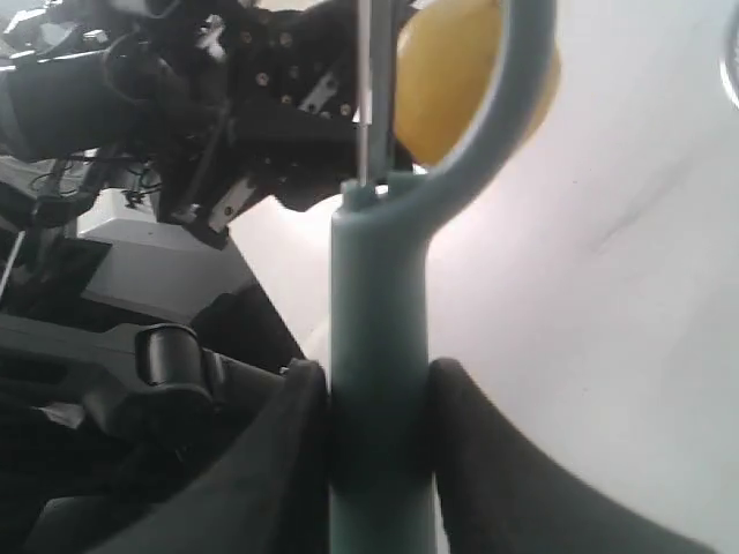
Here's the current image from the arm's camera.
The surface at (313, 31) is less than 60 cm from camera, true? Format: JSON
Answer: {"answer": true}
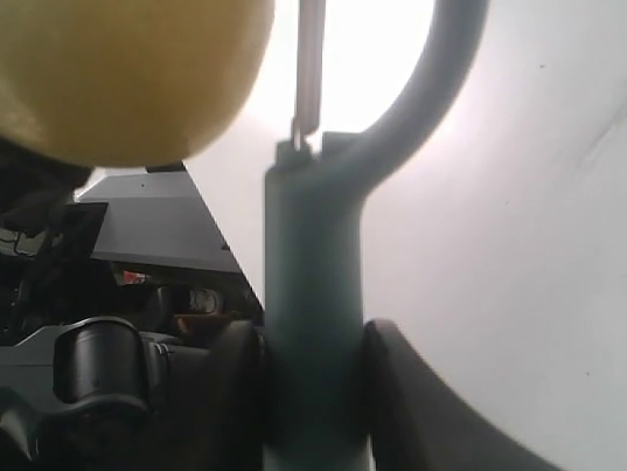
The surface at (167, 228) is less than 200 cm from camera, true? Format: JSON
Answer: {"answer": true}
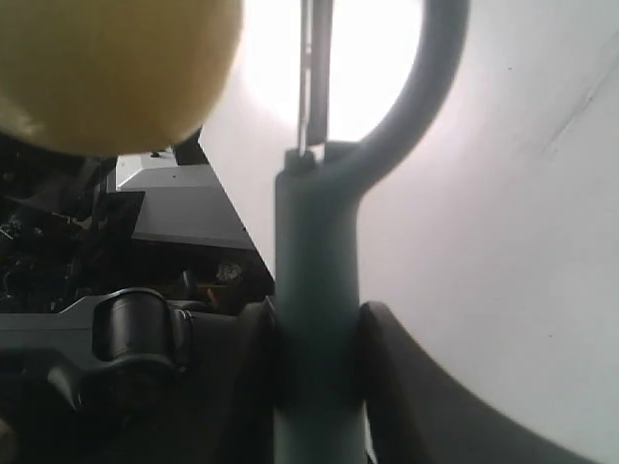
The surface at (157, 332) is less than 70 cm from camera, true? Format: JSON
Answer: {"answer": true}
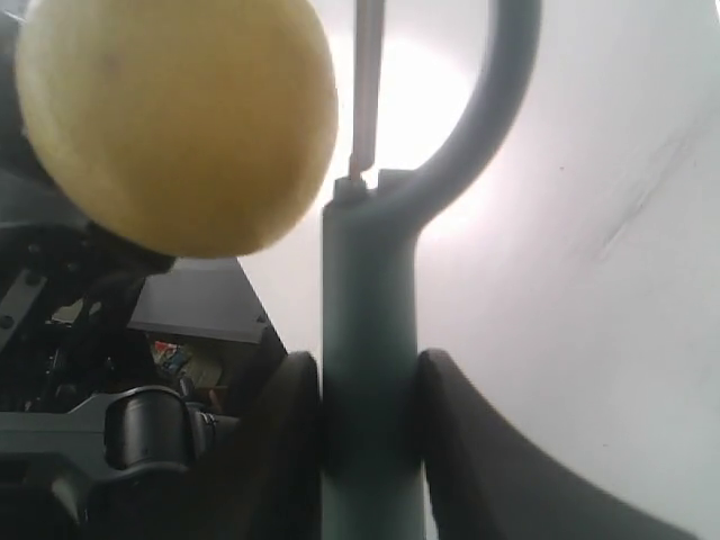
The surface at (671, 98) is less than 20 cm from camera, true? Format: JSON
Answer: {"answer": false}
